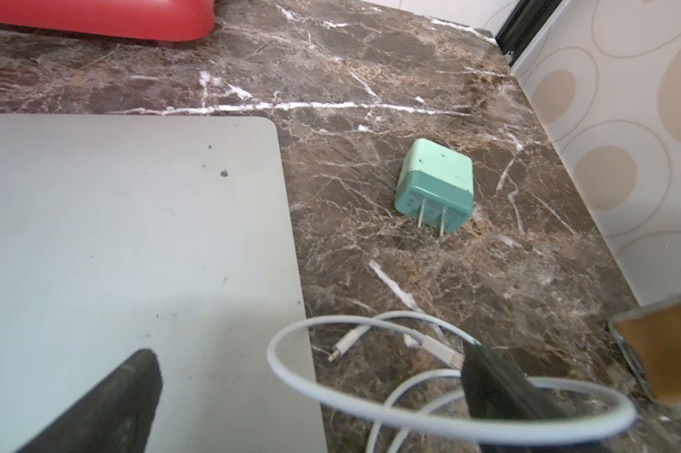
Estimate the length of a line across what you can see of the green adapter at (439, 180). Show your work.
Actual size ≈ 4.9 cm
Opposite edges: (425, 223), (450, 149)
Apparent size = √((450 − 425)² + (223 − 149)²) = 78 px
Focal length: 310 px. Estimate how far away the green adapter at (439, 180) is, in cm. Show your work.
Distance = focal length × actual size ÷ apparent size = 310 × 4.9 ÷ 78 = 19.5 cm
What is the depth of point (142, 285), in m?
0.14
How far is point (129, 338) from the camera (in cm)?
12.5
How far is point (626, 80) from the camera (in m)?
0.29
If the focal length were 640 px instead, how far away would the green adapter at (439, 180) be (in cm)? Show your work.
Distance = focal length × actual size ÷ apparent size = 640 × 4.9 ÷ 78 = 40.2 cm
